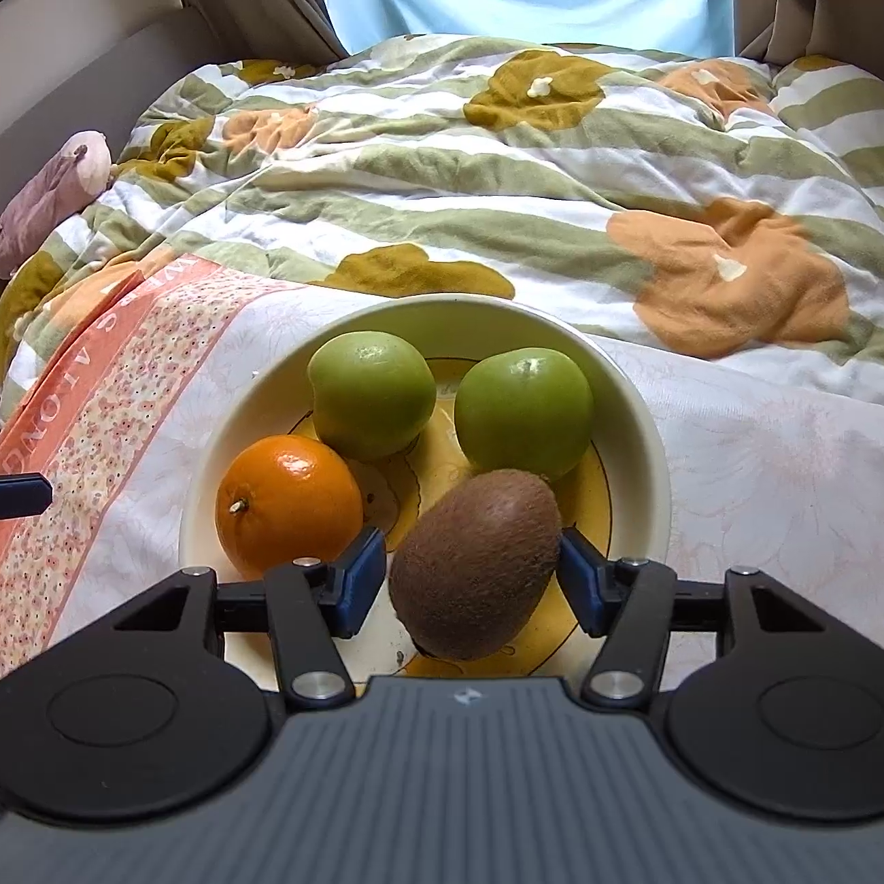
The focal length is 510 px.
Would a leftward swipe starting at the mandarin at (x=286, y=498), as seen by the camera, head toward the kiwi?
Answer:
no
If I exchange the positions of the mandarin at (x=286, y=498) and the kiwi, which way does the mandarin at (x=286, y=498) travel in this photo, left or right?
Answer:
right
